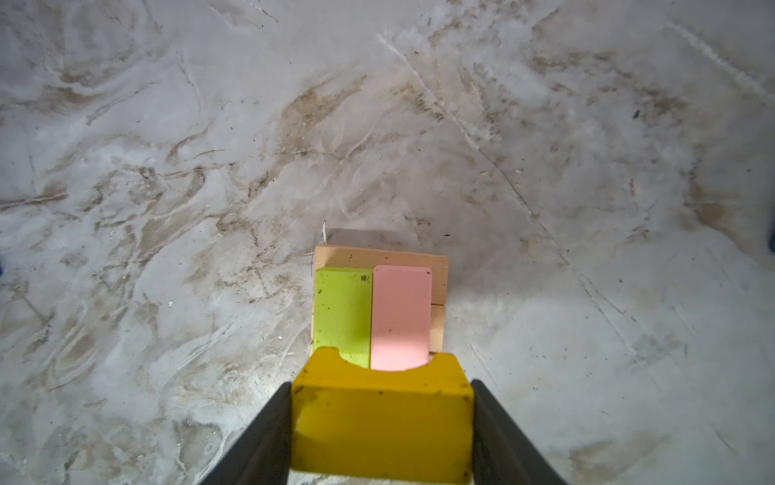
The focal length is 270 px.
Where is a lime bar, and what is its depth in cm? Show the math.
Position in the image: (341, 314)
Endpoints: (313, 316), (371, 318)
Apparent size = sqrt((371 - 313)^2 + (318 - 316)^2) = 58 px
Real size ≈ 3.0 cm
Depth = focal length * real size / apparent size = 270 * 3.0 / 58 = 14.0 cm
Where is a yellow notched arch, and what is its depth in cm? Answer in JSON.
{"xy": [382, 423], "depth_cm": 8.2}
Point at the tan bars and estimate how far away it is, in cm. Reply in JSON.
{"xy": [380, 256], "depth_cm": 15.1}
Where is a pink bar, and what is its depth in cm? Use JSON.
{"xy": [401, 314], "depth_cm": 13.4}
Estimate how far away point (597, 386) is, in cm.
15.6
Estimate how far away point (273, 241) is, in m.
0.170
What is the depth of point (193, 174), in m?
0.174
